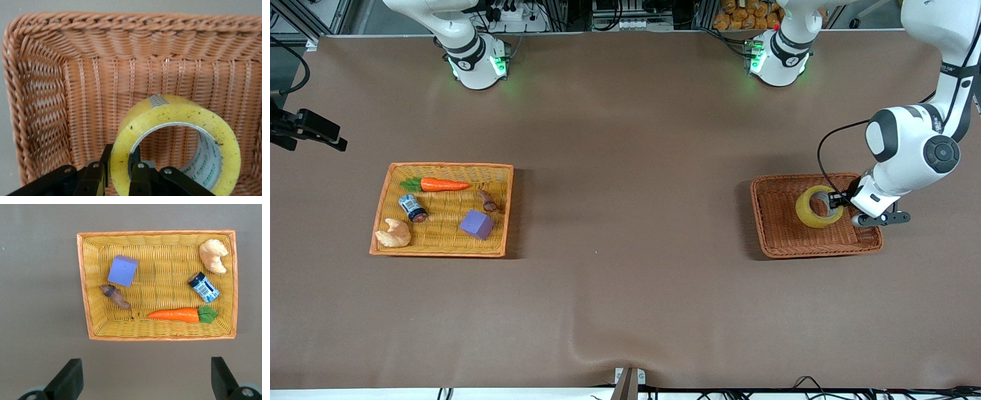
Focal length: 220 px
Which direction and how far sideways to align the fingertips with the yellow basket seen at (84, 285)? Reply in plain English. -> 0.182 meters to the left, roughly.
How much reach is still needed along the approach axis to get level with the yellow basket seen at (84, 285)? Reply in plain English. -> Approximately 0.396 meters.
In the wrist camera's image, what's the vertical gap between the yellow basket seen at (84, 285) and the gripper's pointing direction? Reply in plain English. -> A correction of 0.003 meters up.
